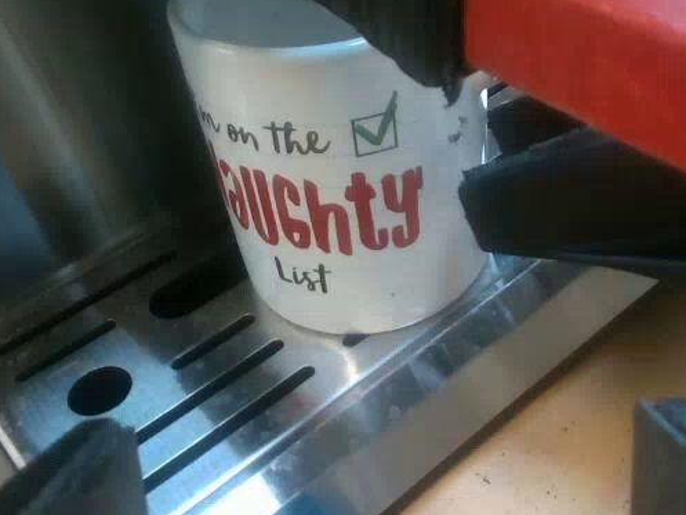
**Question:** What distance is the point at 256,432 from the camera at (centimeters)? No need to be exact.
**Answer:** 22 cm

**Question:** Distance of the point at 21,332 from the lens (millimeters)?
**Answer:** 268 mm

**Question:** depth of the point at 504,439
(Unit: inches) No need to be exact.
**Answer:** 11 in

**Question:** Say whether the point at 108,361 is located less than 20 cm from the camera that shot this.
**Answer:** no

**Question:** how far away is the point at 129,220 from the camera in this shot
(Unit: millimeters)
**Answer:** 291 mm

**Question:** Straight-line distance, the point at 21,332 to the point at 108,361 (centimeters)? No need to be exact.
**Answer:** 4 cm

